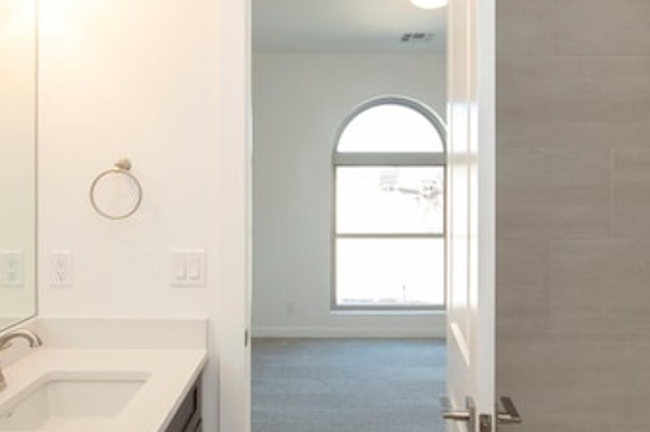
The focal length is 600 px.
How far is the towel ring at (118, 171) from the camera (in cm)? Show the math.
Opposite edges: (121, 158), (121, 220)
Physical size ≈ 19.7 cm
Size in pixels = 220 − 158 = 62 px
Depth = focal length × physical size ÷ size in pixels = 600 × 19.7 ÷ 62 = 190.6 cm
